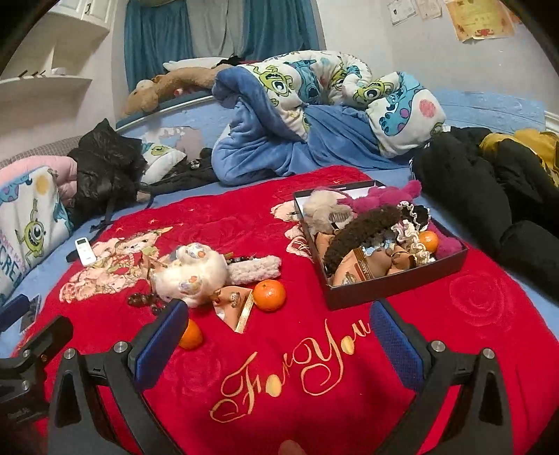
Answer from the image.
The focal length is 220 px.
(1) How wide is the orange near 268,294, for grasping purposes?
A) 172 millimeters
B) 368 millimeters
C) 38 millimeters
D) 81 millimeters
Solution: C)
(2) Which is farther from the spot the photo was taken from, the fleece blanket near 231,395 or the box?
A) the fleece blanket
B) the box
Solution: B)
